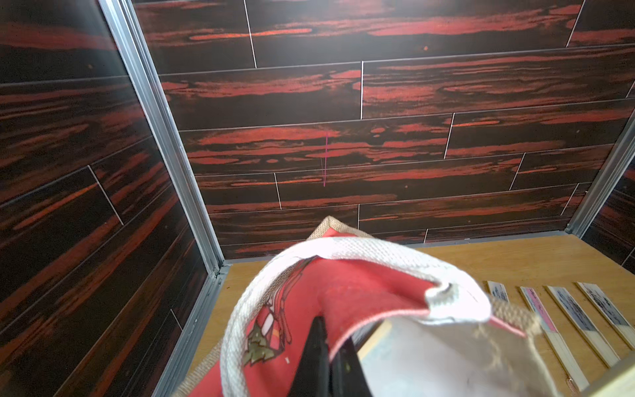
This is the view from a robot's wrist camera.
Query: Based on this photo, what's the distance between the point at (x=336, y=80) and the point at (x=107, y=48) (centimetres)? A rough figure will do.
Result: 41 cm
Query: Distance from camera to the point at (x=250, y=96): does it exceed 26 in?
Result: No
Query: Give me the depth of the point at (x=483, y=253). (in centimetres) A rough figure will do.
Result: 66 cm
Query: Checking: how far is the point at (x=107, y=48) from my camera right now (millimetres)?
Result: 387 mm
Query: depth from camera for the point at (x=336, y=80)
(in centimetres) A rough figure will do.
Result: 48 cm
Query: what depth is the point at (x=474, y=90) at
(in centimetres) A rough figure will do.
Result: 51 cm
